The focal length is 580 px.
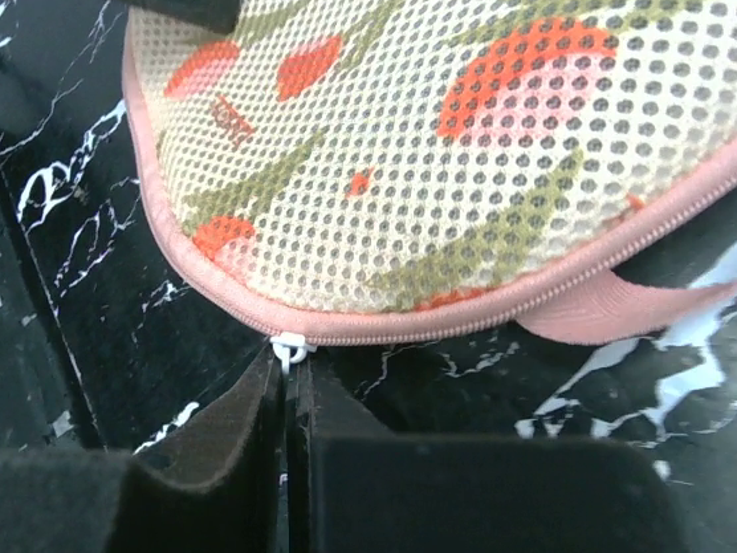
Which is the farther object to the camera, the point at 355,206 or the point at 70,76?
the point at 70,76

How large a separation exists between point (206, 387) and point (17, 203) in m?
0.146

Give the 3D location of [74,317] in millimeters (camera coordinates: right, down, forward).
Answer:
(-118, 16, 221)

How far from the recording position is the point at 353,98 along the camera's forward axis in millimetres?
153

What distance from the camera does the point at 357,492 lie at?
32 millimetres

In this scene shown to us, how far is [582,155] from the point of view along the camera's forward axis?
0.414 ft

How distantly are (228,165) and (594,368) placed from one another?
10.9 centimetres

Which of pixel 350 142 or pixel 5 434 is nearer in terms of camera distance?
pixel 350 142

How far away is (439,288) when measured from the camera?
133 millimetres

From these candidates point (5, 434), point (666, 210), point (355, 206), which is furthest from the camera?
point (5, 434)

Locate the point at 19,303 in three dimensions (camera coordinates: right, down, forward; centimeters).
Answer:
(-15.5, 1.2, 24.1)

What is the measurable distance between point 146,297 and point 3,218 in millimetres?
110

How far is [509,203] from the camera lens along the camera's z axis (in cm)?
13.0

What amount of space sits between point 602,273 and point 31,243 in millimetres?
229

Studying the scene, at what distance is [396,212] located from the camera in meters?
0.140

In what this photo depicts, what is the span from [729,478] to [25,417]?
240 millimetres

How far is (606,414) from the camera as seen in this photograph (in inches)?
5.38

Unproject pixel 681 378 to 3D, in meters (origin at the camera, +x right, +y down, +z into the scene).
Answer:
(0.069, 0.023, 0.132)

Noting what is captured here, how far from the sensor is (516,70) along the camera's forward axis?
13.7cm

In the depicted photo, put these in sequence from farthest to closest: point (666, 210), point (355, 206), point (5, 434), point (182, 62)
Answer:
point (5, 434) → point (182, 62) → point (355, 206) → point (666, 210)

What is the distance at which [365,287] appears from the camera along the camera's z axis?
140 mm

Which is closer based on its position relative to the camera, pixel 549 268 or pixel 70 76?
pixel 549 268
